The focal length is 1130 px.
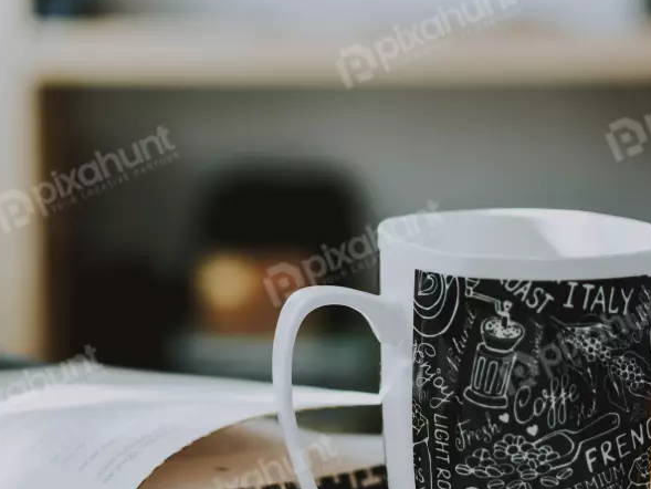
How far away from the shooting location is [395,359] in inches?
14.8

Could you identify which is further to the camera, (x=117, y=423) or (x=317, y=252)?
(x=317, y=252)

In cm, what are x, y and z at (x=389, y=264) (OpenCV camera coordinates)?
(2, 1, 38)

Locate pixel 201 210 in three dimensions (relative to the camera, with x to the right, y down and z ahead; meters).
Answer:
(-0.18, -0.05, 1.62)

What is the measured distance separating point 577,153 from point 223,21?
531 millimetres

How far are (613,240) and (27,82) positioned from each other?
100 cm

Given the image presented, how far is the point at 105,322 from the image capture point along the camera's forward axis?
159 centimetres

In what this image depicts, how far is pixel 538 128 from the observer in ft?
5.35

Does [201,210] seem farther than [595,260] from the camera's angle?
Yes

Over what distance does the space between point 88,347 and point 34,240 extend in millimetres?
230

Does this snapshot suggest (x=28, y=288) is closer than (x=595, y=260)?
No

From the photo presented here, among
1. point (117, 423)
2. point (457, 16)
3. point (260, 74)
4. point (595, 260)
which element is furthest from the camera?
point (457, 16)

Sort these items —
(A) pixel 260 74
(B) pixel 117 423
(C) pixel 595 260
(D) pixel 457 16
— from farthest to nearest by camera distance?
(D) pixel 457 16 → (A) pixel 260 74 → (B) pixel 117 423 → (C) pixel 595 260

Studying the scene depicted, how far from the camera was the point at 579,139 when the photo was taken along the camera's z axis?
163cm

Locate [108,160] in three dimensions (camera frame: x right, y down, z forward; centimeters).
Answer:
(-32, -12, 164)

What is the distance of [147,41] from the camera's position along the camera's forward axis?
127 cm

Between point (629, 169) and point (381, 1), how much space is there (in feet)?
1.40

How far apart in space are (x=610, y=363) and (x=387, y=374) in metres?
0.07

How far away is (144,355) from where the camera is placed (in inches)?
61.4

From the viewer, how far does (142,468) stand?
39 cm

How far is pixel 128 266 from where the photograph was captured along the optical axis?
163cm

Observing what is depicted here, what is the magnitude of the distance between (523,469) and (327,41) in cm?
98

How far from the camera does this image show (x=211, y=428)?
416 millimetres
